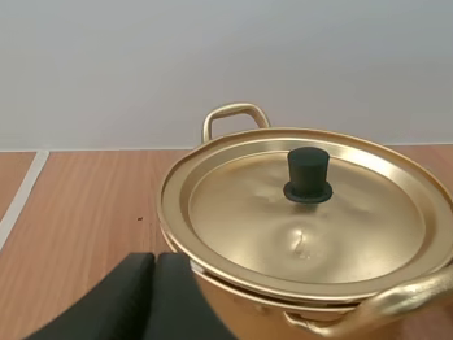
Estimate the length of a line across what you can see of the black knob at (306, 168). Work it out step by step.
Physical size ≈ 3.2 cm
Opposite edges: (304, 146), (309, 202)
Size in pixels = sqrt((309 - 304)^2 + (202 - 146)^2) = 56 px
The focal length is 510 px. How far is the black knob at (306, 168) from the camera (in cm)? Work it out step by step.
Depth = focal length * physical size / size in pixels = 510 * 3.2 / 56 = 29.1 cm
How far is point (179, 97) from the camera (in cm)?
48.1
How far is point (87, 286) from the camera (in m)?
0.337
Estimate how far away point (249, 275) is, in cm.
23.8
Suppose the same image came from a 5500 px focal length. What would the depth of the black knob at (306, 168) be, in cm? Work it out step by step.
Depth = focal length * physical size / size in pixels = 5500 * 3.2 / 56 = 314.3 cm
